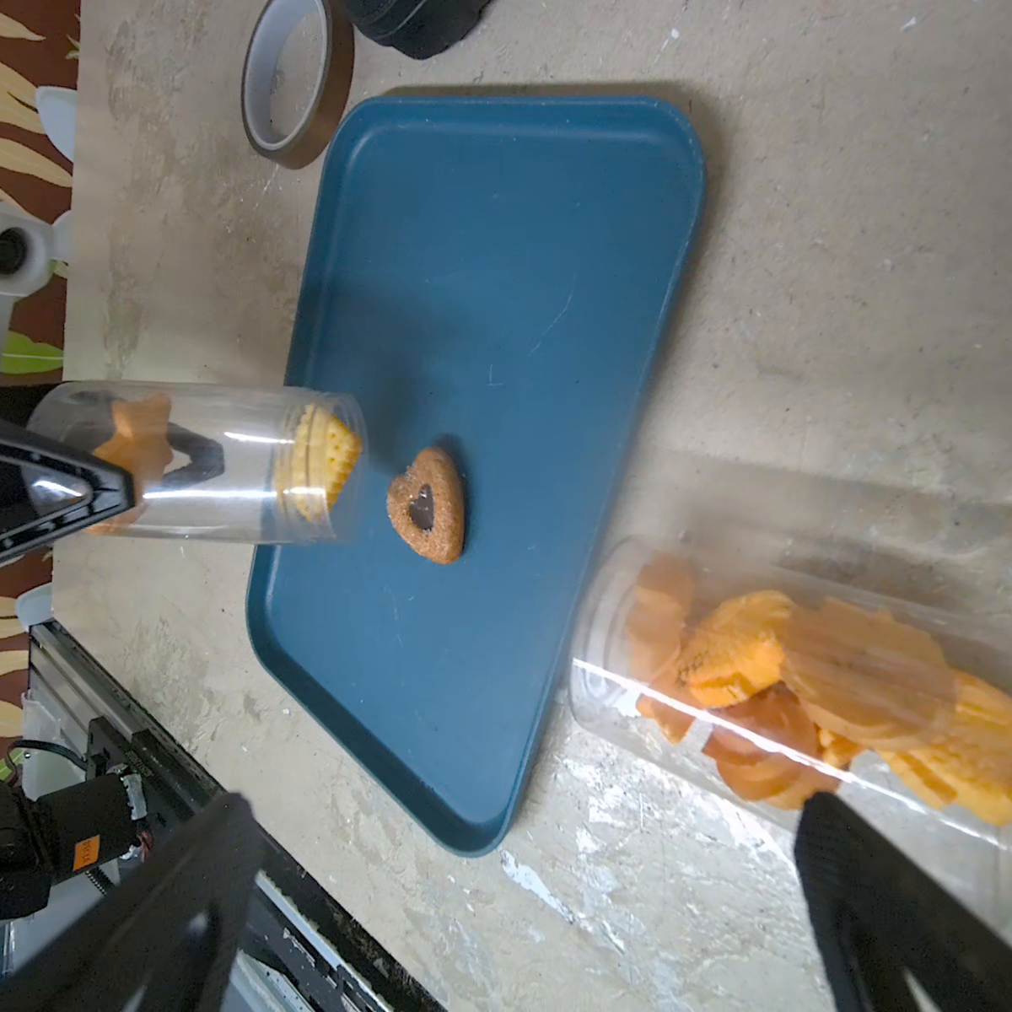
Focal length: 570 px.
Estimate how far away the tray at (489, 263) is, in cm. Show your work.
Actual size ≈ 31.0 cm
Opposite edges: (344, 749), (541, 97)
Apparent size = √((541 - 344)² + (749 - 97)²) = 681 px
Depth = focal length × actual size / apparent size = 570 × 31.0 / 681 = 25.9 cm
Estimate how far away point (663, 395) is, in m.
0.22
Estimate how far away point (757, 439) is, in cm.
19.7
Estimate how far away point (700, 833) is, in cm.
21.2
